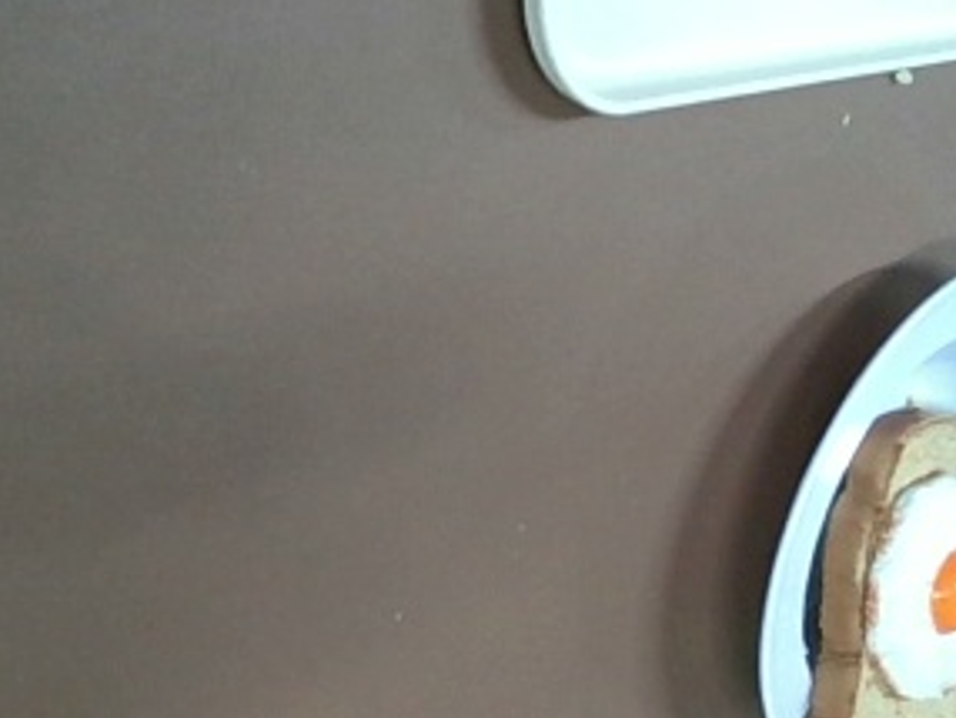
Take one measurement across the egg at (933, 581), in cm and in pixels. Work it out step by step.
True size ≈ 9.0 cm
Edge pixels: (926, 700), (940, 476)
Size in pixels = √((940 − 926)² + (700 − 476)²) = 224 px
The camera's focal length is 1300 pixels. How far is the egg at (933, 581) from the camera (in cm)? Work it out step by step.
Depth = focal length × true size ÷ size in pixels = 1300 × 9.0 ÷ 224 = 52.2 cm
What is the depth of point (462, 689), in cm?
41.5
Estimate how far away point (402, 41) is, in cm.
31.4
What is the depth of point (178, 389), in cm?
30.9
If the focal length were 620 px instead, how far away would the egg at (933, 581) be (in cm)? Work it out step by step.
Depth = focal length × true size ÷ size in pixels = 620 × 9.0 ÷ 224 = 24.9 cm
